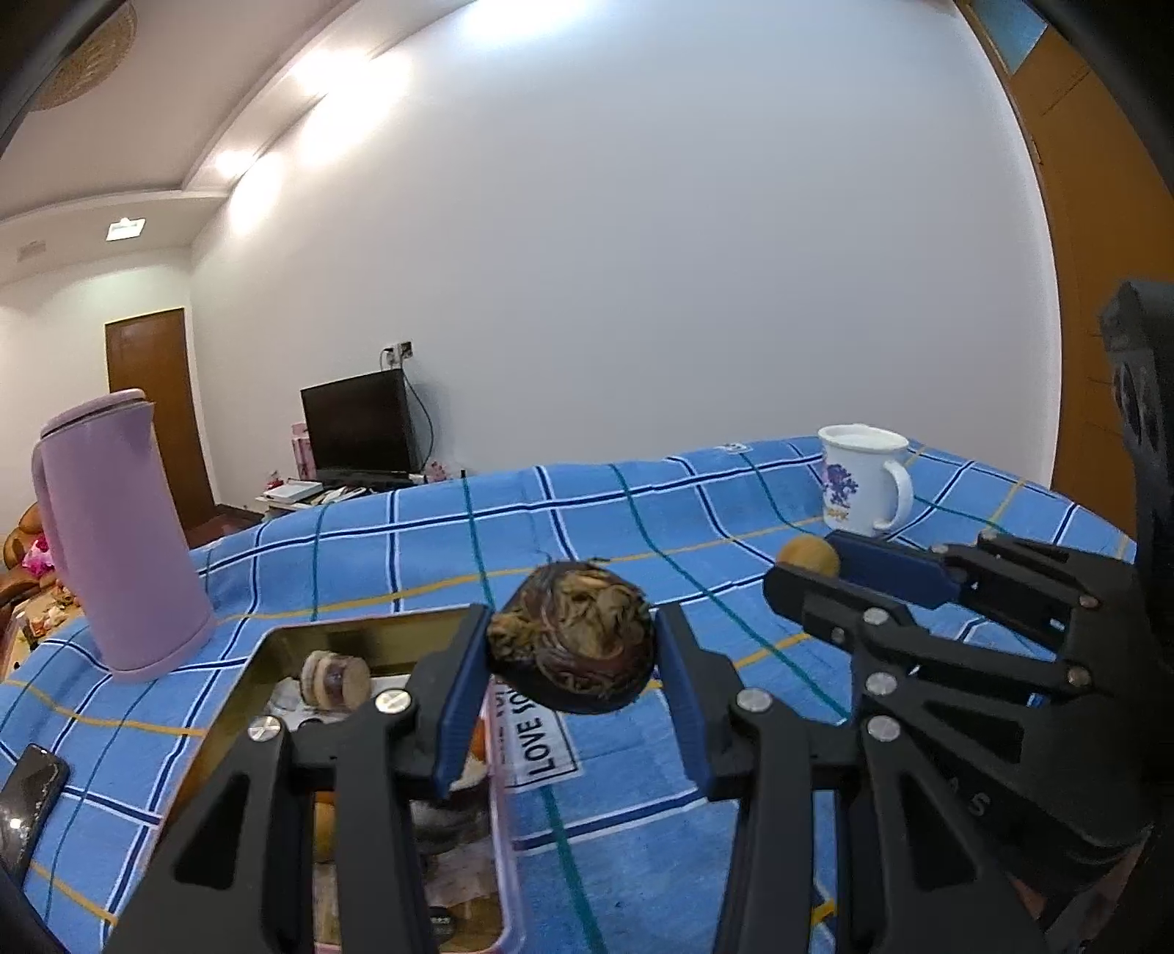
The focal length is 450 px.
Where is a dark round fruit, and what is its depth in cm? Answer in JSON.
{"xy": [572, 641], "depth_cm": 10.3}
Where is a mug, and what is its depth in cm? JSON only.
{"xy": [866, 481], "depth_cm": 36.2}
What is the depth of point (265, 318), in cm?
217.8
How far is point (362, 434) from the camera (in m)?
1.840
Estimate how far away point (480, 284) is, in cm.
151.8
